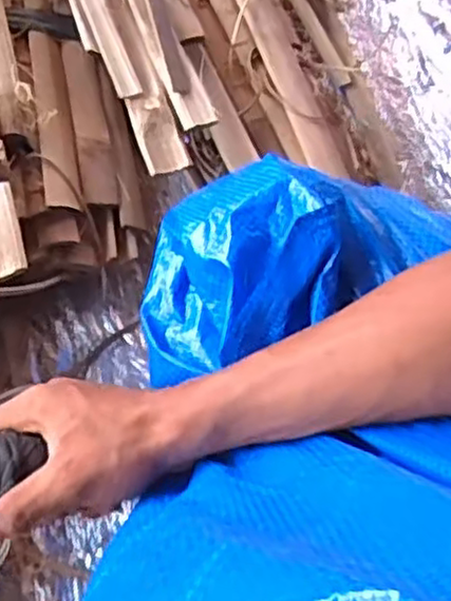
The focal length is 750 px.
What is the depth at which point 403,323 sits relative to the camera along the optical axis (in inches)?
15.16

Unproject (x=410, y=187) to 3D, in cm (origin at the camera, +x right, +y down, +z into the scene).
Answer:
(16.0, -10.1, 66.5)

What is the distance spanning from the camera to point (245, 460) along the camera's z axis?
16.40 inches

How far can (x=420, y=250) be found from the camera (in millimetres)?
477

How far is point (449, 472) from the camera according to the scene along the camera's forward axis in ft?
1.083

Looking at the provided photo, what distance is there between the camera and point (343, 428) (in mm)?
407

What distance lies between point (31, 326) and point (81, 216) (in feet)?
0.345

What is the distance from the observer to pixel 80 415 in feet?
1.352

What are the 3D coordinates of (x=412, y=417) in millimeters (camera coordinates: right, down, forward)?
(94, 58, 400)

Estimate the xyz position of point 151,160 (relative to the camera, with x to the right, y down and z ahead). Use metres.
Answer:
(-0.056, -0.107, 0.561)

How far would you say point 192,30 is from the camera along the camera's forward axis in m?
0.617

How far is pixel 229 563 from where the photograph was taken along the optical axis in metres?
0.256

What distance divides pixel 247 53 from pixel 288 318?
0.983 feet

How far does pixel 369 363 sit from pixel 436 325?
0.124 feet

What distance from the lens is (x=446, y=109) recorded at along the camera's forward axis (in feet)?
2.256

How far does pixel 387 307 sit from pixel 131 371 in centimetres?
26.6

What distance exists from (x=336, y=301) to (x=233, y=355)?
0.069 m
